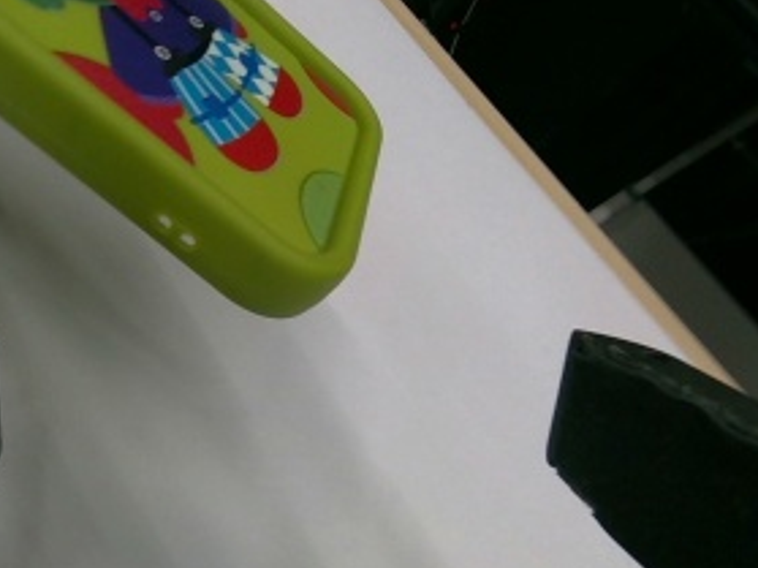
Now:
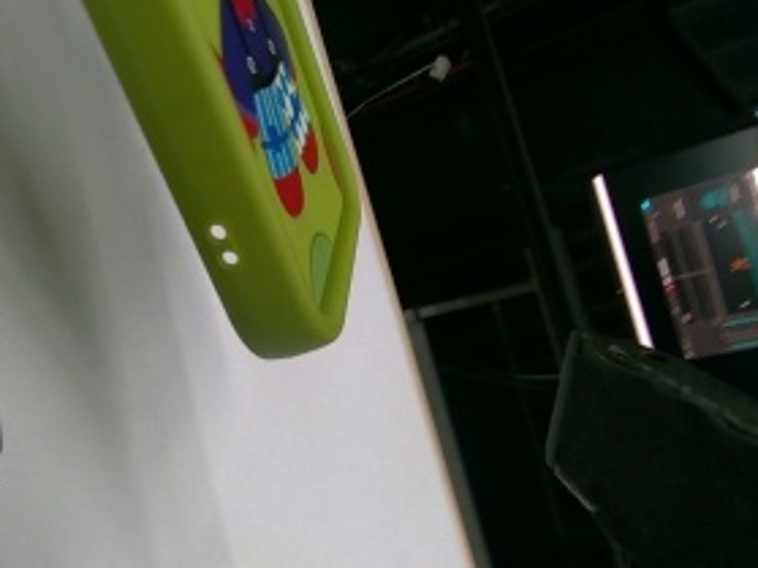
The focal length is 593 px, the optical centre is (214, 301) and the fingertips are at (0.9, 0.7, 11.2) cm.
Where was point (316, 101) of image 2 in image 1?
[286, 43]
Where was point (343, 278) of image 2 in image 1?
[356, 206]
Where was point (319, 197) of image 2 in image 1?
[308, 136]
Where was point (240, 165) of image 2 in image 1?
[149, 157]
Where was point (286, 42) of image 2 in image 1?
[223, 5]
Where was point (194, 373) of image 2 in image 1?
[303, 339]
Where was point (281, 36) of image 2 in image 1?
[212, 4]
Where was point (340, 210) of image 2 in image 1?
[354, 136]
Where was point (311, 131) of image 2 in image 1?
[283, 76]
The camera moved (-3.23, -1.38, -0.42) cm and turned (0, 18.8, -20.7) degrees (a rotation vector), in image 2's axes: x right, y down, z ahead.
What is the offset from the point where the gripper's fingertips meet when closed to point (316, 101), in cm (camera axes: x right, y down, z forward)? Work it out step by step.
Same point in image 1: (286, 43)
Lens distortion: small
Corrected for the turn = (286, 43) rotated by (0, -18.8, 20.7) degrees = (181, 53)
Parallax in x = 181 - 316 = -135 px
Pixels from centre = 181 - 214 = -33 px
Depth = (focal length * move right - pixels from centre * move ahead) / parallax = (593 * (-3.23) - (-33) * (-0.42)) / (-135) = (-1915.39 - 13.86) / (-135) = -1929.25 / (-135) = 14.3 cm
Right of the camera = (x - centre x) * depth / focal length = (316 - 214) * 14.3 / 593 = 2.5 cm
Down from the camera = (y - centre y) * depth / focal length = (101 - 301) * 14.3 / 593 = -4.8 cm
From the fingertips = (right, down, depth) - fingertips = (2.5, -4.8, 14.3) - (0.9, 0.7, 11.2) = (1.6, -5.5, 3.1) cm
Is that point where the fingertips would close? no
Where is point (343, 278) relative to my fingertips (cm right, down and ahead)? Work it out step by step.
Same point in image 1: (356, 206)
Lens distortion: small
Corrected for the turn = (356, 206) rotated by (0, -18.8, 20.7) degrees = (186, 229)
Parallax in x = 186 - 343 = -157 px
Pixels from centre = 186 - 214 = -28 px
Depth = (focal length * move right - pixels from centre * move ahead) / parallax = (593 * (-3.23) - (-28) * (-0.42)) / (-157) = (-1915.39 - 11.76) / (-157) = -1927.15 / (-157) = 12.3 cm
Right of the camera = (x - centre x) * depth / focal length = (343 - 214) * 12.3 / 593 = 2.7 cm
Down from the camera = (y - centre y) * depth / focal length = (278 - 301) * 12.3 / 593 = -0.5 cm
From the fingertips = (right, down, depth) - fingertips = (2.7, -0.5, 12.3) - (0.9, 0.7, 11.2) = (1.8, -1.2, 1.1) cm
Is that point where the fingertips would close? maybe
